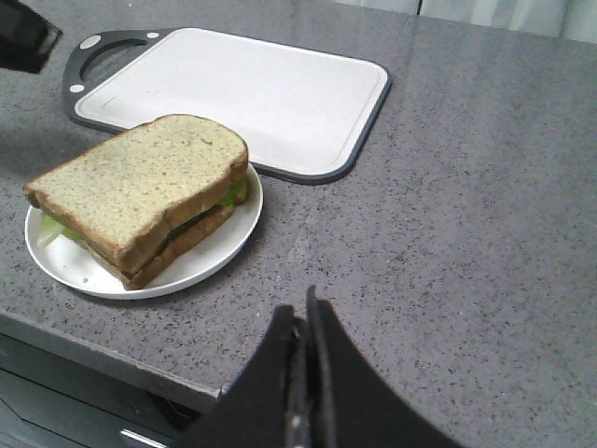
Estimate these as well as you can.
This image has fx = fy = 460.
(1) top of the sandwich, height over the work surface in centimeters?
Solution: 6.7 cm.
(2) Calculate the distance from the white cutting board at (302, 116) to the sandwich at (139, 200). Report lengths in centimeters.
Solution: 23.5 cm.
